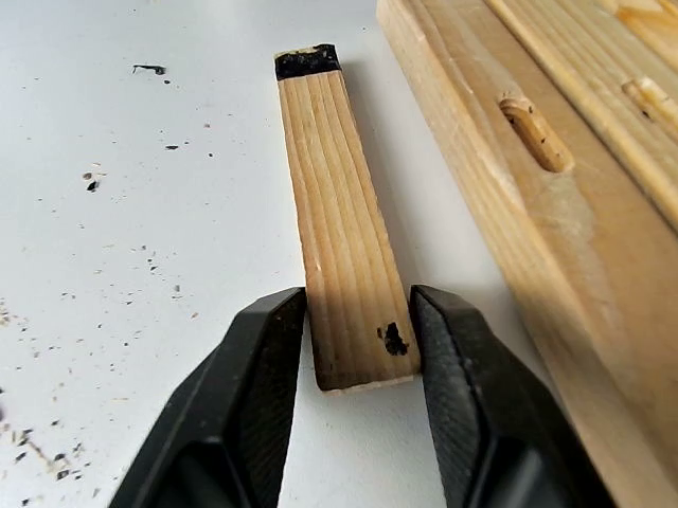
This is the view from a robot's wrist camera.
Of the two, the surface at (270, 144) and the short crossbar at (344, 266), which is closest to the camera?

The closer one is the short crossbar at (344, 266).

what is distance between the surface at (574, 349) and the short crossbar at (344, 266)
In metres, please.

My estimate is 0.063 metres.

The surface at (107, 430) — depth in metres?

Depth: 0.093 metres.

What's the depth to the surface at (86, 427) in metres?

Depth: 0.093 metres.

